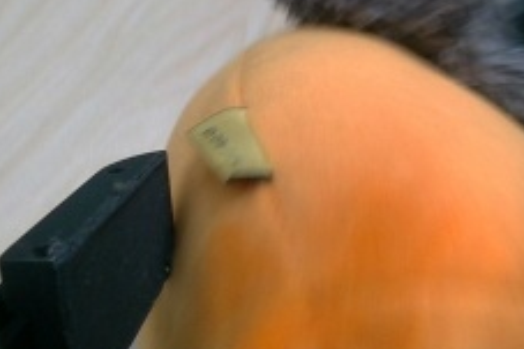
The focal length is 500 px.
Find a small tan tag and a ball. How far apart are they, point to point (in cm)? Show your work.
Small tan tag: pixel (231, 144), depth ≈ 9.9 cm
Ball: pixel (384, 248), depth ≈ 8.7 cm
Difference across the image ≈ 3.4 cm
Depth difference = 9.9 − 8.7 = 1.2 cm
Distance = √(difference across the image² + depth difference²) = √(3.4² + 1.2²) = 3.6 cm
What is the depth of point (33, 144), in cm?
22.3
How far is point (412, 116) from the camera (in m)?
0.12
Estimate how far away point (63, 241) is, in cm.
6.8
